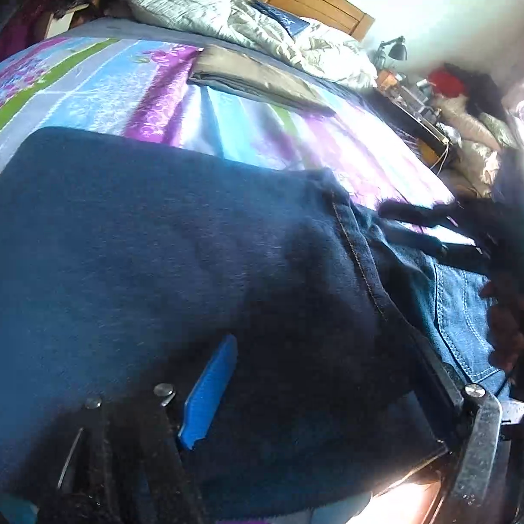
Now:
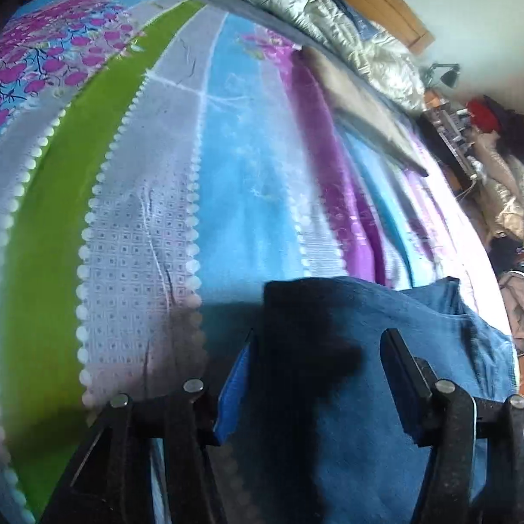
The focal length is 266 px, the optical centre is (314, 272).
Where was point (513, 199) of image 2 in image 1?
[494, 154]
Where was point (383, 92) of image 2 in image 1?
[321, 76]
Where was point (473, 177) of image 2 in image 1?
[445, 142]
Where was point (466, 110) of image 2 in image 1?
[427, 80]
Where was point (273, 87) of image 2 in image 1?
[139, 75]
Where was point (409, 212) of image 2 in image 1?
[272, 129]
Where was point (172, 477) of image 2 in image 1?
on the gripper
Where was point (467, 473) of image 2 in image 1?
on the gripper
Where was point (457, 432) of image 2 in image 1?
on the gripper
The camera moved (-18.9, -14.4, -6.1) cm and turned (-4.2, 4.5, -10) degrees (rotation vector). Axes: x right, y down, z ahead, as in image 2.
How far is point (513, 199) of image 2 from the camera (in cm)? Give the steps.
Same point in image 1: (494, 154)
Lens distortion: too large to triangulate
Depth ≈ 136.6 cm
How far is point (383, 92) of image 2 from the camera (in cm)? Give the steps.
Same point in image 1: (321, 76)
Lens distortion: too large to triangulate
Depth ≈ 102.7 cm
